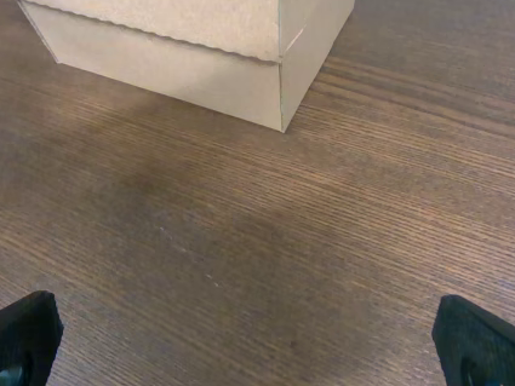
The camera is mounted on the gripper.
> Would you need to slide right to line up with the box near (205, 24)? (yes/no)
No
> In the image, to point at the box near (205, 24), up or down for the end effector?
up
> Forward distance along the approach axis, fingertips to the box near (205, 24)? [inches] A rough figure will do. Digits only.
5
